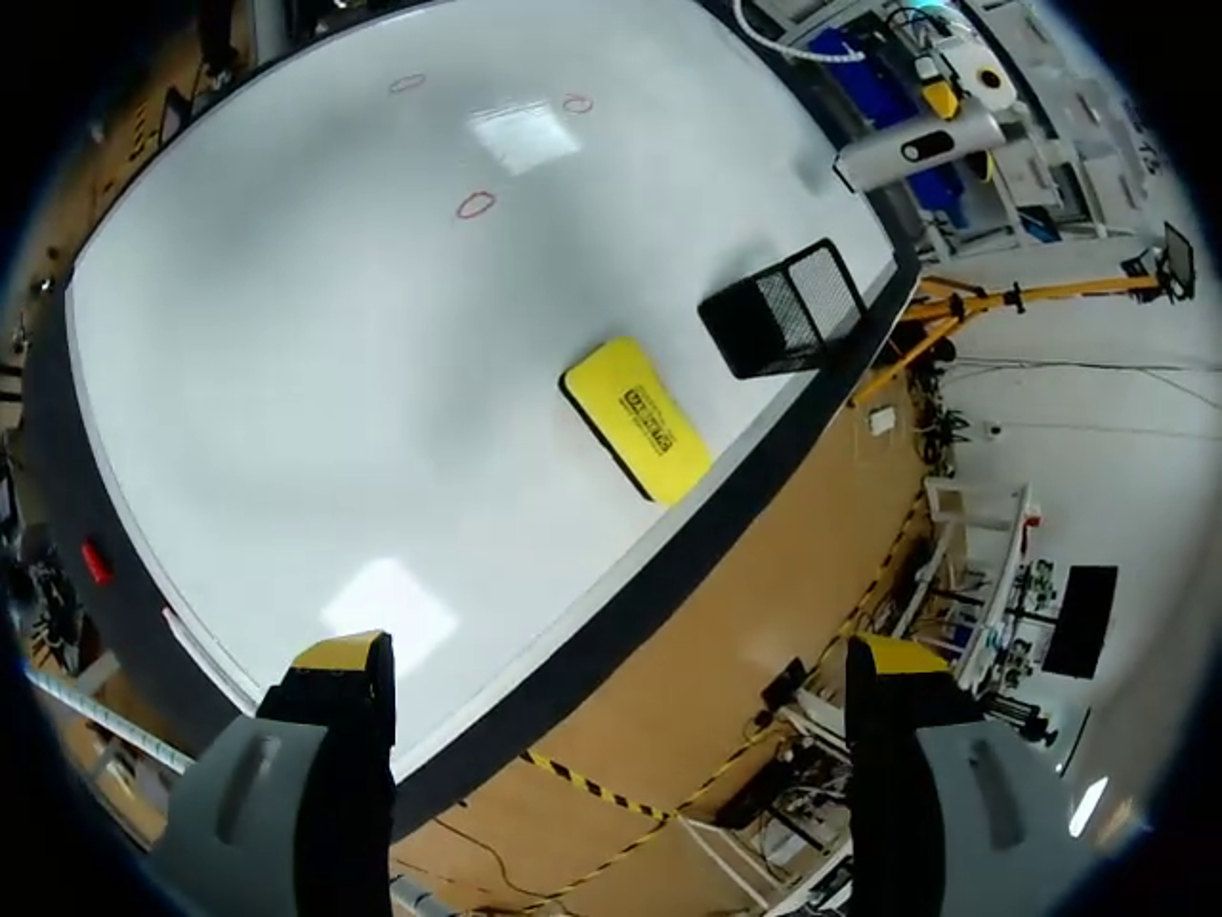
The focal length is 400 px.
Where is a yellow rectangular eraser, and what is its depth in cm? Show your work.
Location: (617, 392)
Edges: (590, 353), (690, 490)
Apparent size = sqrt((690 - 590)**2 + (490 - 353)**2) = 170 px
Physical size ~ 11.1 cm
Depth = focal length * physical size / apparent size = 400 * 11.1 / 170 = 26.1 cm
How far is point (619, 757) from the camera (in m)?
1.192
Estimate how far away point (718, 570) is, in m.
1.305
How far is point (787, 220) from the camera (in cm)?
33.8
